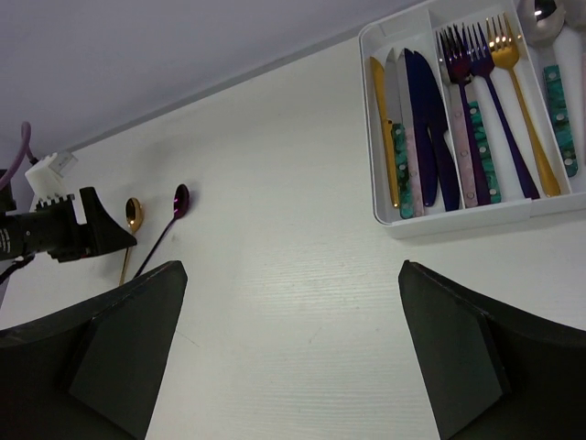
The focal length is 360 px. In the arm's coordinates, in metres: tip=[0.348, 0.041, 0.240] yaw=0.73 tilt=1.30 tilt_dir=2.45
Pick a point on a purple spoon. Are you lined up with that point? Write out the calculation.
Purple spoon: at (181, 192)
Going straight down, the gripper lands at: (411, 328)
Gap right in the picture ≈ -0.302 m
Gap up in the picture ≈ 0.208 m
Picture right, in the arm's axes = (cos(yaw), sin(yaw)) = (cos(0.73), sin(0.73)) = (0.745, 0.667)
Picture up, in the arm's axes = (-sin(yaw), cos(yaw)) = (-0.667, 0.745)
Move = gap right × picture right + gap up × picture up = -0.302 × (0.745, 0.667) + 0.208 × (-0.667, 0.745) = (-0.364, -0.046) m
New position = tip + move = (0.348, 0.041) + (-0.364, -0.046) = (-0.016, -0.005) m
Length of the move = √((-0.364)² + (-0.046)²) = 0.367 m
Lined up (within 0.02 m)? 0.367 ≥ 0.02, so no
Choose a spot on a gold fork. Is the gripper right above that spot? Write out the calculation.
Gold fork: at (504, 45)
Going straight down, the gripper lands at: (411, 328)
Gap right in the picture ≈ 0.136 m
Gap up in the picture ≈ 0.281 m
Picture right, in the arm's axes = (cos(yaw), sin(yaw)) = (cos(0.73), sin(0.73)) = (0.745, 0.667)
Picture up, in the arm's axes = (-sin(yaw), cos(yaw)) = (-0.667, 0.745)
Move = gap right × picture right + gap up × picture up = 0.136 × (0.745, 0.667) + 0.281 × (-0.667, 0.745) = (-0.086, 0.300) m
New position = tip + move = (0.348, 0.041) + (-0.086, 0.300) = (0.262, 0.341) m
Length of the move = √((-0.086)² + 0.300²) = 0.312 m
Lined up (within 0.02 m)? 0.312 ≥ 0.02, so no
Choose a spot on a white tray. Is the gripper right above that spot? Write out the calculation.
White tray: at (412, 27)
Going straight down, the gripper lands at: (411, 328)
Gap right in the picture ≈ 0.051 m
Gap up in the picture ≈ 0.350 m
Picture right, in the arm's axes = (cos(yaw), sin(yaw)) = (cos(0.73), sin(0.73)) = (0.745, 0.667)
Picture up, in the arm's axes = (-sin(yaw), cos(yaw)) = (-0.667, 0.745)
Move = gap right × picture right + gap up × picture up = 0.051 × (0.745, 0.667) + 0.350 × (-0.667, 0.745) = (-0.195, 0.295) m
New position = tip + move = (0.348, 0.041) + (-0.195, 0.295) = (0.153, 0.336) m
Length of the move = √((-0.195)² + 0.295²) = 0.354 m
Lined up (within 0.02 m)? 0.354 ≥ 0.02, so no
